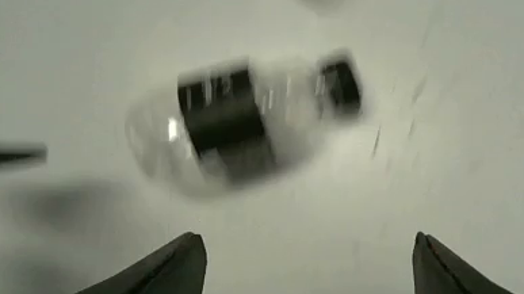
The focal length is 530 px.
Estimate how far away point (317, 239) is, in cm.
35.3
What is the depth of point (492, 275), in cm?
34.5
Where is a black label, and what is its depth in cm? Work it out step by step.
Position in the image: (224, 121)
Endpoints: (190, 137), (260, 117)
Size in the image = sqrt((260 - 190)^2 + (137 - 117)^2) = 73 px
Real size: about 4.2 cm
Depth = focal length * real size / size in the image = 530 * 4.2 / 73 = 30.5 cm
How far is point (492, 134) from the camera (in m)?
0.350
